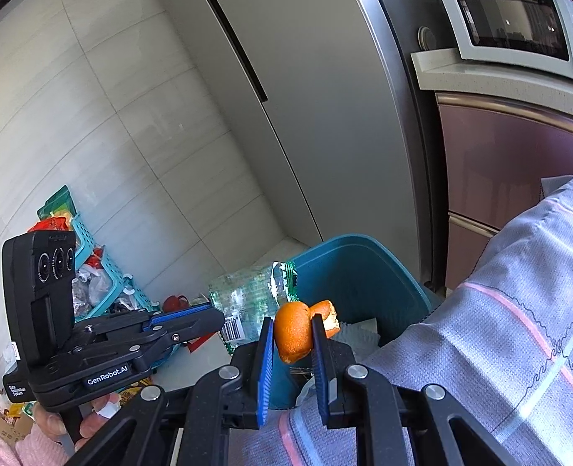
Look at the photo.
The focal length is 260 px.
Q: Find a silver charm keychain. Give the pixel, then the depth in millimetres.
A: I don't see the silver charm keychain anywhere in the frame.
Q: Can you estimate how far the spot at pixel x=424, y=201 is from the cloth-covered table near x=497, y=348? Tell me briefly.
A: ~561 mm
